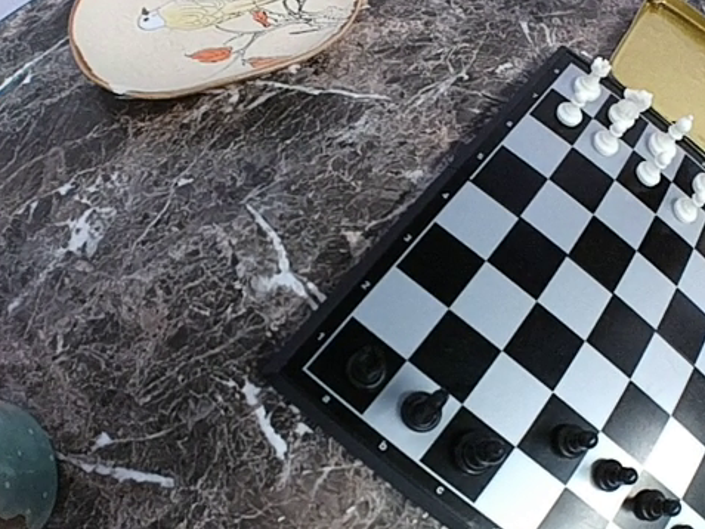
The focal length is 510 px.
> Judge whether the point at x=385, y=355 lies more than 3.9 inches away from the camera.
Yes.
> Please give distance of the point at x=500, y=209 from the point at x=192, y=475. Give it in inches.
7.8
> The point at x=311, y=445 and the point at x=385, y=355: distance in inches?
2.1
